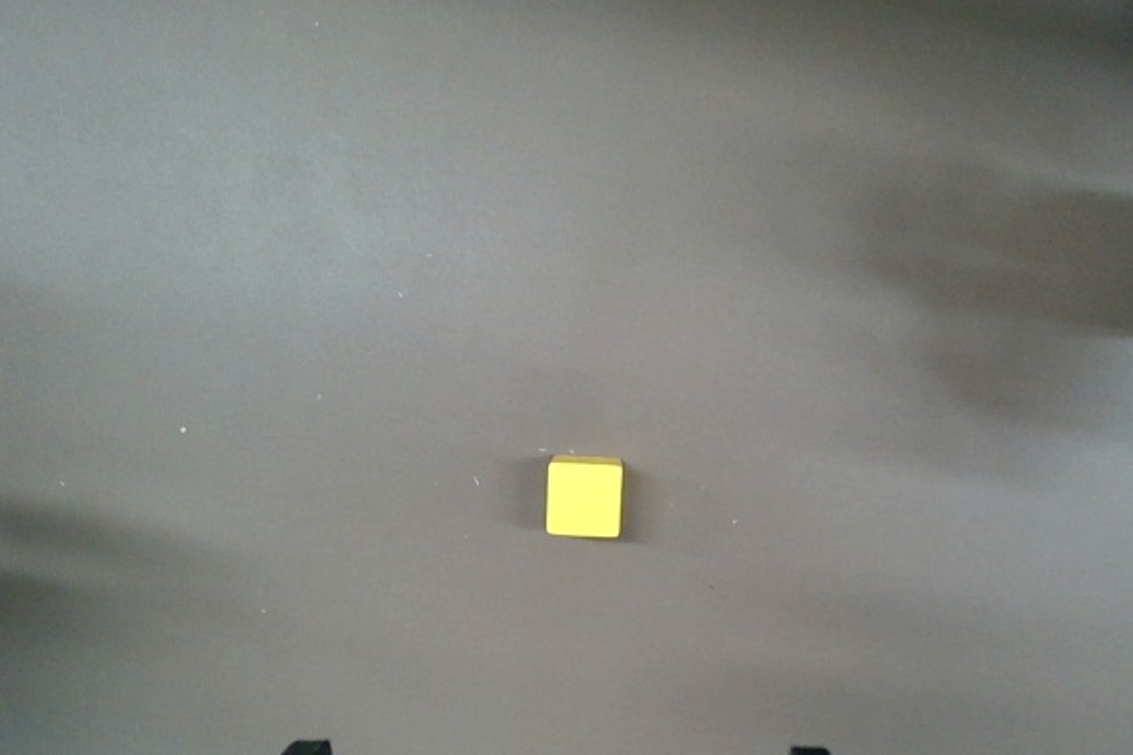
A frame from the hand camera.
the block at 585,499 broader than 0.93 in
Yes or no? Yes
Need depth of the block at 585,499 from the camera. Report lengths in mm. Roughly 526 mm.
